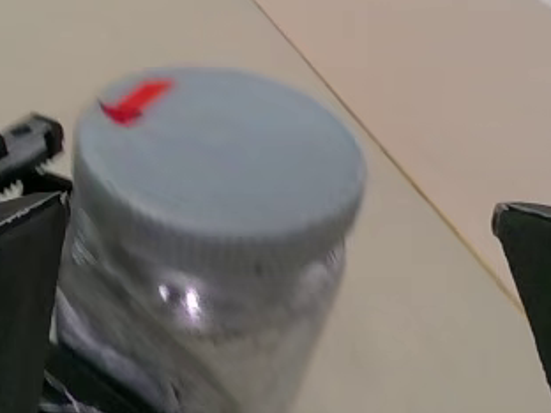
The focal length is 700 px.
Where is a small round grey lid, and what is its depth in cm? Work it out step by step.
Position in the image: (203, 168)
Opposite edges: (75, 161), (364, 179)
Size in pixels = √((364 - 75)² + (179 - 161)²) = 290 px
Actual size ≈ 4.8 cm
Distance from the camera = focal length × actual size / size in pixels = 700 × 4.8 / 290 = 11.6 cm
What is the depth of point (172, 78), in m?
0.13
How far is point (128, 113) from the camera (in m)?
0.12
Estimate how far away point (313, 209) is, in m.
0.11
